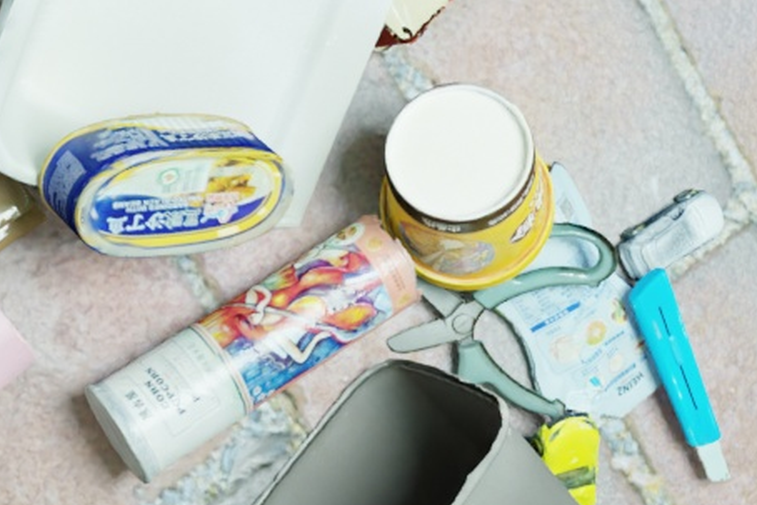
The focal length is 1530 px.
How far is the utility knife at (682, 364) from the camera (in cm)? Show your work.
Opposite edges: (642, 277), (719, 482)
Actual span across the line of sight ~ 16.0 cm
Span in pixels = sqrt((719 - 642)**2 + (482 - 277)**2) = 219 px
Distance from the camera = focal length * actual span / span in pixels = 1530 * 16.0 / 219 = 111.8 cm
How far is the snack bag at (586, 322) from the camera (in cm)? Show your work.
Opposite edges: (550, 173), (658, 383)
Actual span across the line of sight ~ 17.0 cm
Span in pixels = sqrt((658 - 550)**2 + (383 - 173)**2) = 236 px
Distance from the camera = focal length * actual span / span in pixels = 1530 * 17.0 / 236 = 110.2 cm
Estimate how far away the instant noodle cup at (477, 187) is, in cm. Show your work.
Opposite edges: (467, 83), (467, 291)
Actual span across the line of sight ~ 13.5 cm
Span in pixels = 291 - 83 = 208 px
Distance from the camera = focal length * actual span / span in pixels = 1530 * 13.5 / 208 = 99.3 cm
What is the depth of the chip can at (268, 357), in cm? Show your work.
Opposite edges: (108, 440), (406, 255)
Actual span across the line of sight ~ 22.5 cm
Span in pixels = sqrt((406 - 108)**2 + (440 - 255)**2) = 351 px
Distance from the camera = focal length * actual span / span in pixels = 1530 * 22.5 / 351 = 98.1 cm
